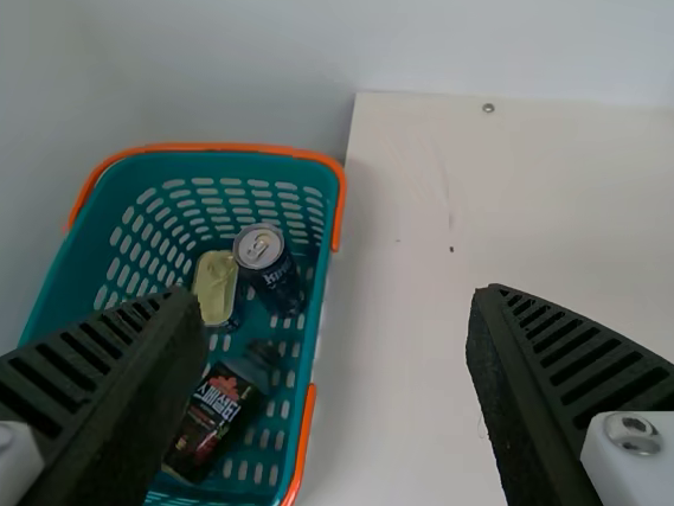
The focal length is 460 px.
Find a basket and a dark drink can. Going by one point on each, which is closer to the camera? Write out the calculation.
Basket: pixel (167, 204), depth ≈ 56.5 cm
Dark drink can: pixel (264, 258), depth ≈ 48.1 cm
Depths: 48.1 < 56.5
Answer: dark drink can
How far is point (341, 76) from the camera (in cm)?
58.2
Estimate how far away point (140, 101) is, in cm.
64.8
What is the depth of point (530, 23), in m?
0.49
